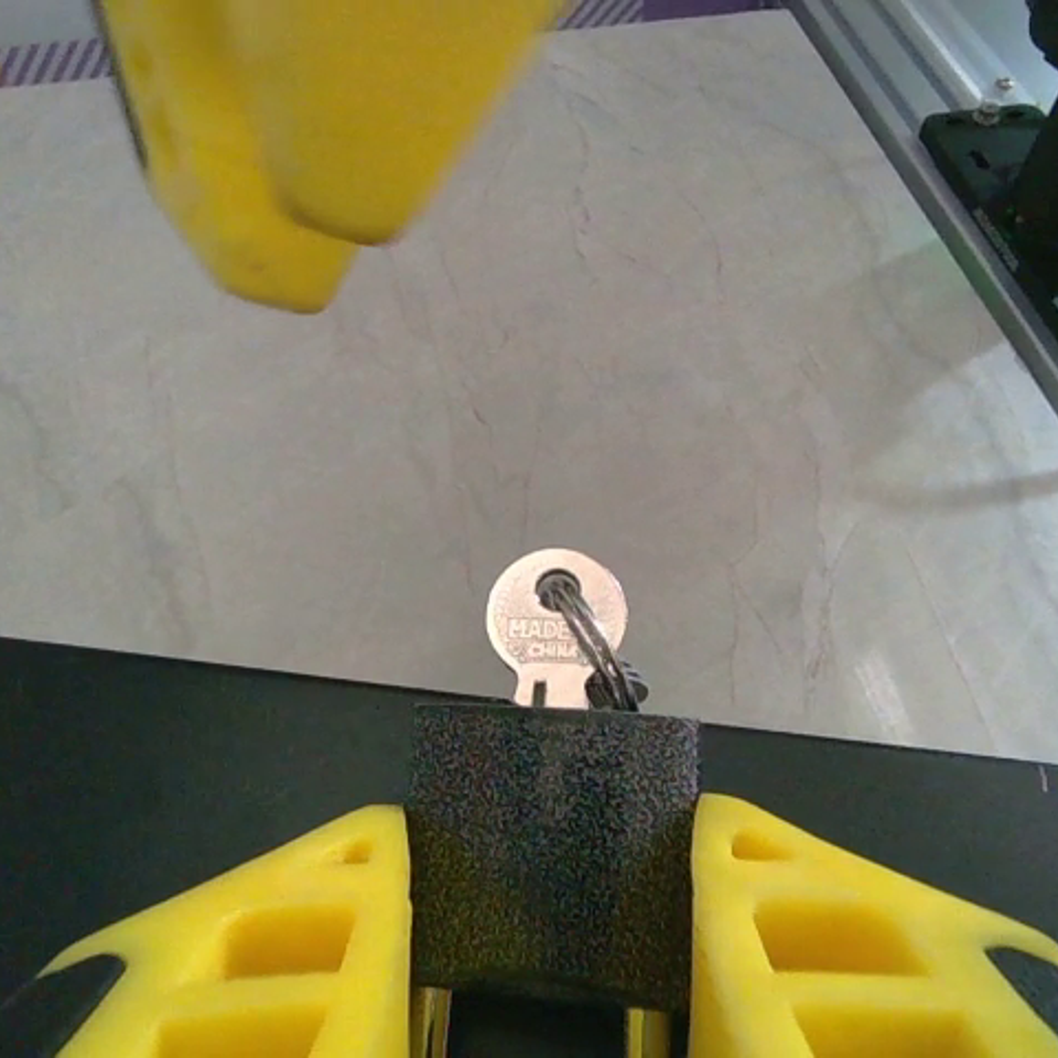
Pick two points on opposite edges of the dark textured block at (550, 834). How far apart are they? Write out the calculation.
Physical size ≈ 2.7 cm
Endpoints: (541, 995), (558, 711)
Apparent size = √((558 - 541)² + (995 - 711)²) = 285 px
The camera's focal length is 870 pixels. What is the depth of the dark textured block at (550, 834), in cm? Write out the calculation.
Depth = focal length × physical size / apparent size = 870 × 2.7 / 285 = 8.2 cm
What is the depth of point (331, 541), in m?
0.338
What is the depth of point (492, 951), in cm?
8.2
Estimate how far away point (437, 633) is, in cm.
31.6
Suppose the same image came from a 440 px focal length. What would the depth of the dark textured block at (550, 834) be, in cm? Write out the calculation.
Depth = focal length × physical size / apparent size = 440 × 2.7 / 285 = 4.2 cm
